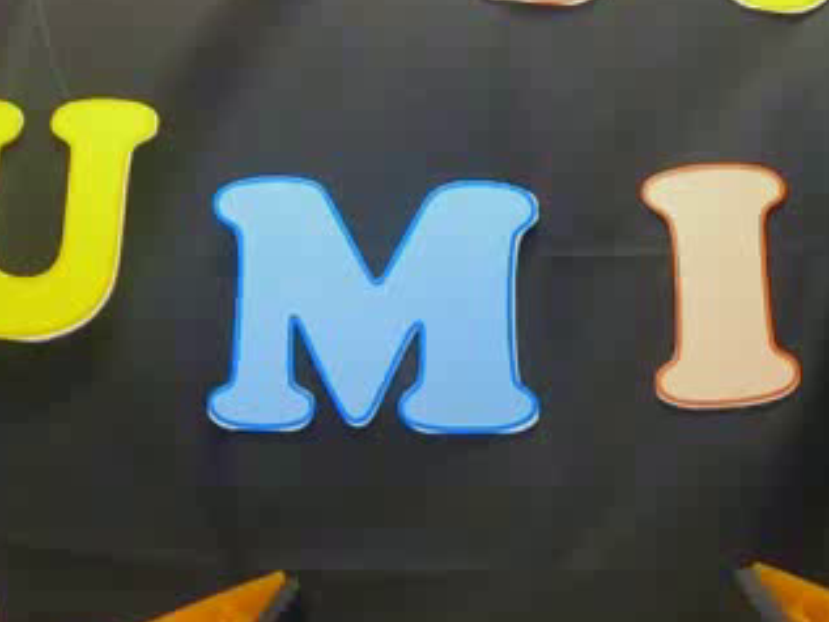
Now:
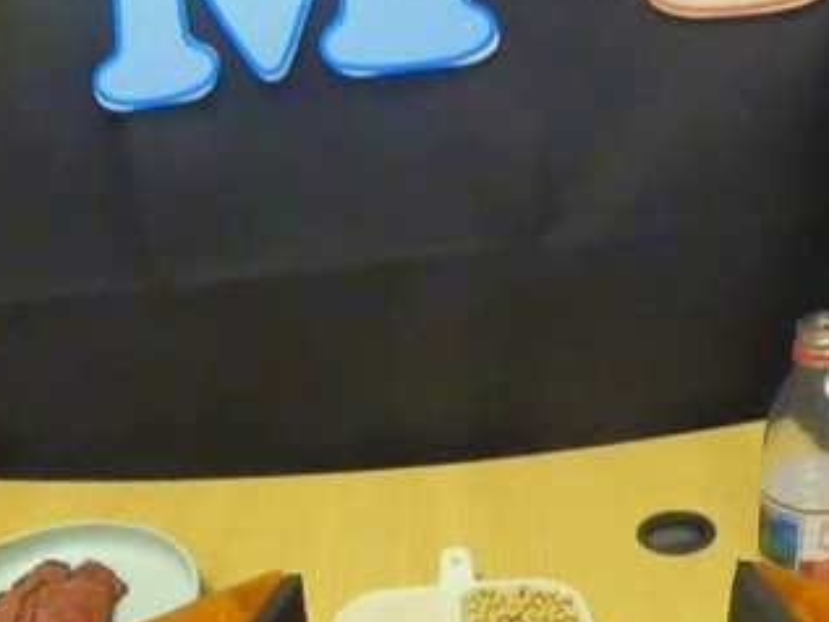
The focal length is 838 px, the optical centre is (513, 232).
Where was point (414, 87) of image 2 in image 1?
[469, 444]
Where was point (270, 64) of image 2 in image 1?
[357, 414]
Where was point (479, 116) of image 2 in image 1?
[518, 469]
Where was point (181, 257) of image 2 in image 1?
[263, 547]
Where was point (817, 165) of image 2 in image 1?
[774, 512]
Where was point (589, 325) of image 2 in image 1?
out of view
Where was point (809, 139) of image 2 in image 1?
[770, 493]
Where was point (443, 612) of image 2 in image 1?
out of view
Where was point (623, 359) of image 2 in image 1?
out of view
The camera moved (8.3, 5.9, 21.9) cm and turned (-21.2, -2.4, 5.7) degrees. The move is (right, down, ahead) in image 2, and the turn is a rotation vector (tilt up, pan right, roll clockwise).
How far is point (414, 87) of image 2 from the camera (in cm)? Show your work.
Match in image 1: (469, 444)
Lens distortion: too large to triangulate
Depth by eye ≈ 68.5 cm
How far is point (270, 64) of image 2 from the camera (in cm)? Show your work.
Match in image 1: (357, 414)
Lens distortion: too large to triangulate
Depth by eye ≈ 67.3 cm
